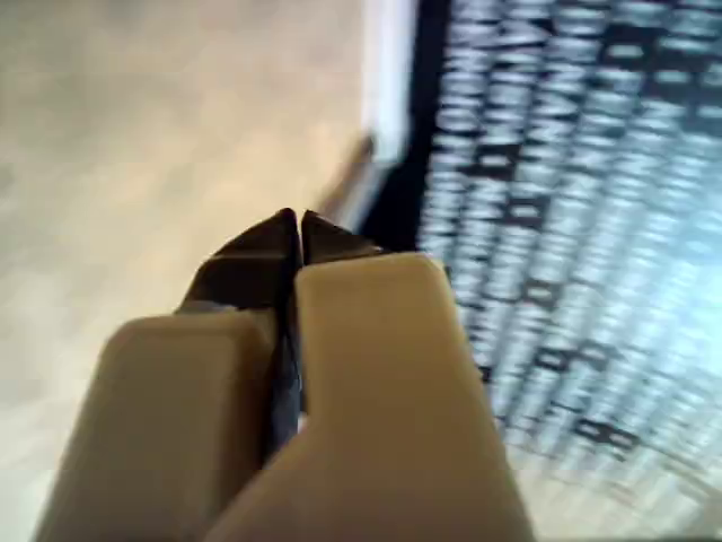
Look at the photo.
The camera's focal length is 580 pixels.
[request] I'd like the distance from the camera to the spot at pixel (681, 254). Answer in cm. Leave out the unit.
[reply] 61.4
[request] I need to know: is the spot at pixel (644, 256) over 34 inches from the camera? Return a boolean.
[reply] False
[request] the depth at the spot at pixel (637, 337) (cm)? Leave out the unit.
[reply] 71.0
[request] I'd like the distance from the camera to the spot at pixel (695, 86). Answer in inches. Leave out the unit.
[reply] 19.7
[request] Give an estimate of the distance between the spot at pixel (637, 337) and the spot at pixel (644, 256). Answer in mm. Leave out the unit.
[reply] 125
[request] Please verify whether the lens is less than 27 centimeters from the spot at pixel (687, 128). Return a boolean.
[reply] False
